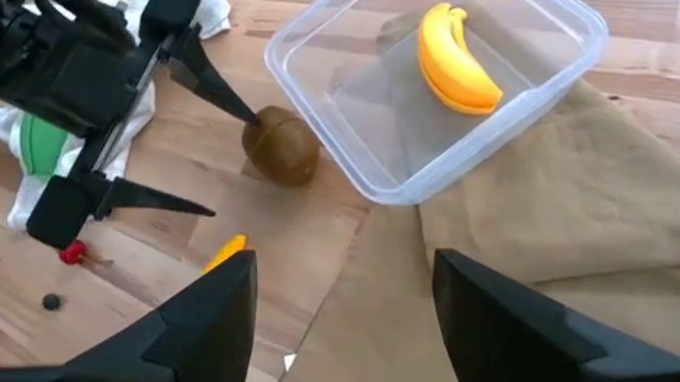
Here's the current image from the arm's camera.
Which way, left or right in the image, would the banana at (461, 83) be shoved if the brown kiwi-like ball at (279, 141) were pushed straight into it? right
With the gripper at the image centre, which of its sides is less likely to bump the banana, left or right? left
